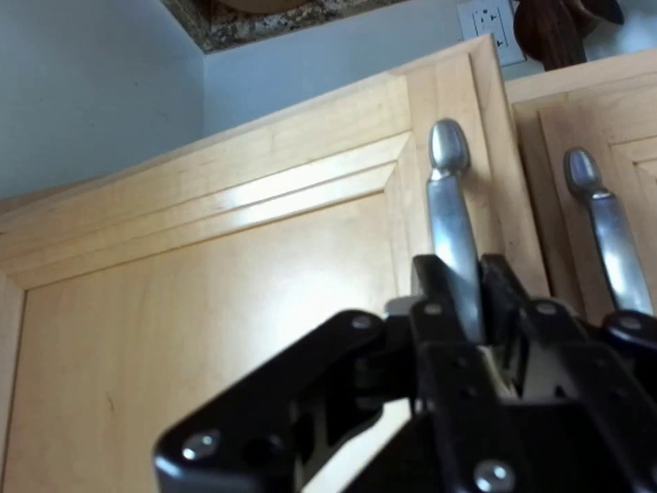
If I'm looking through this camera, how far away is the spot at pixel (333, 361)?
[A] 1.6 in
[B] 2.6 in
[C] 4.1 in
[C] 4.1 in
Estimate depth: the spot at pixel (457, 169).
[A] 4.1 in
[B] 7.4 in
[B] 7.4 in
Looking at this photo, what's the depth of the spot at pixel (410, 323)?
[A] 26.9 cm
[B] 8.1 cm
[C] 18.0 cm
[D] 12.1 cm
[D] 12.1 cm
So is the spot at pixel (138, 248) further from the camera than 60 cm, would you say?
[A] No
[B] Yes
[A] No
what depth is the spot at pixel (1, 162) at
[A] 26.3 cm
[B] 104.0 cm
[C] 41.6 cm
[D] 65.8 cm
[C] 41.6 cm
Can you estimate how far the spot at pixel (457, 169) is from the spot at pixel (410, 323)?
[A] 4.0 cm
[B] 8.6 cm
[B] 8.6 cm
